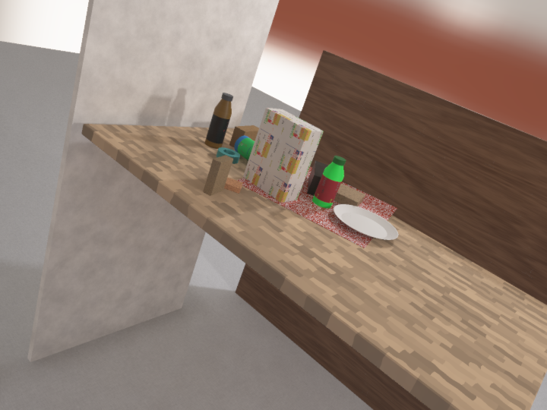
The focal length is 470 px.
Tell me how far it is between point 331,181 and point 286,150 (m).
Roughly 0.141 metres.
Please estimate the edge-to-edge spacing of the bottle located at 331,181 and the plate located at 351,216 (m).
Roughly 0.012 metres.
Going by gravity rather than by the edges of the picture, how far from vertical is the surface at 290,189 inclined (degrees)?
Roughly 0 degrees.
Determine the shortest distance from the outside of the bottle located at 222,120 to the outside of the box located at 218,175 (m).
Roughly 0.265 metres.
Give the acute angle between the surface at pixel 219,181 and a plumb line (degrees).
Roughly 1 degree.
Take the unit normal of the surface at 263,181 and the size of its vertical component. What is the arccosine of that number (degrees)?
Roughly 90 degrees.
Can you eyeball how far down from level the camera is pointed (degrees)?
Roughly 22 degrees.
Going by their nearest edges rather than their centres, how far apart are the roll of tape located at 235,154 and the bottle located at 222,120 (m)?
Roughly 0.035 metres.
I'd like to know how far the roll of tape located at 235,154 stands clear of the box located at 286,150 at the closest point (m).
Roughly 0.075 metres.
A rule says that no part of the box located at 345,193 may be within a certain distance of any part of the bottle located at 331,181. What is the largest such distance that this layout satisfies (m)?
Roughly 0.034 metres.
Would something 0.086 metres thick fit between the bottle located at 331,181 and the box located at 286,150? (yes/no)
No.
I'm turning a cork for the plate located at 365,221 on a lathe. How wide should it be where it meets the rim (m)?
Roughly 0.161 metres.
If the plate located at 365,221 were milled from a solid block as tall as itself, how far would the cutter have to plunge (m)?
Roughly 0.010 metres.
